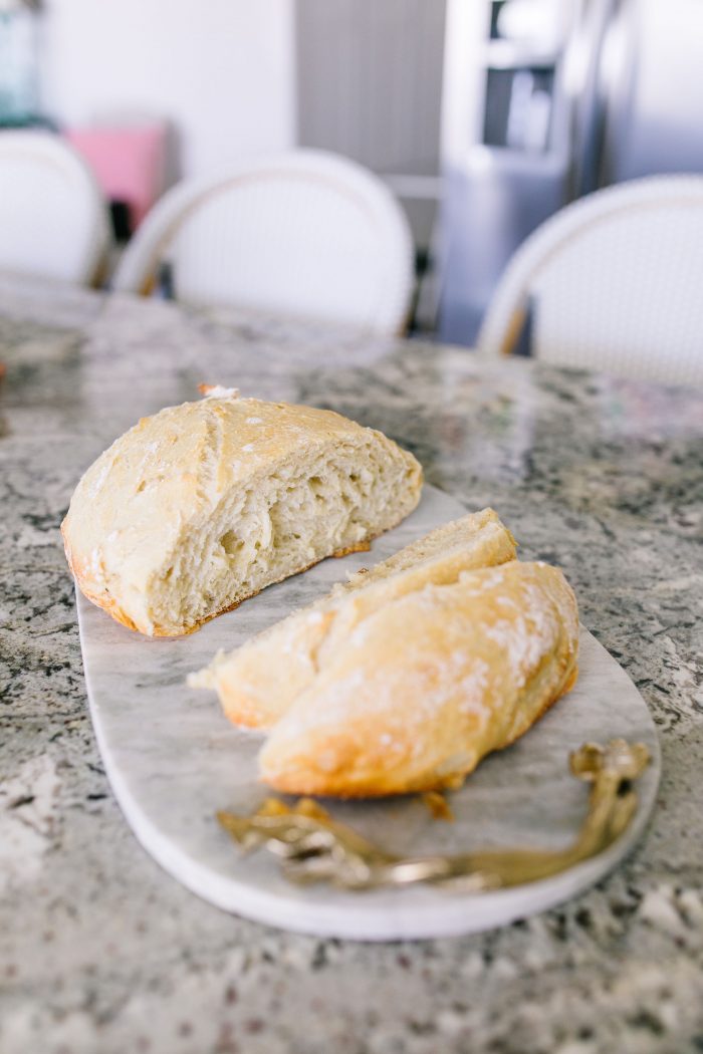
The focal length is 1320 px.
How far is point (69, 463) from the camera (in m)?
0.784
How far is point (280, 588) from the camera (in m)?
0.658
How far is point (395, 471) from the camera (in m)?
0.696
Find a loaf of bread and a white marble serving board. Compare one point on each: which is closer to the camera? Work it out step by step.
Loaf of bread: pixel (226, 505), depth ~ 62.1 cm
White marble serving board: pixel (221, 773), depth ~ 54.5 cm
Compare the depths: 54.5 < 62.1
Answer: white marble serving board
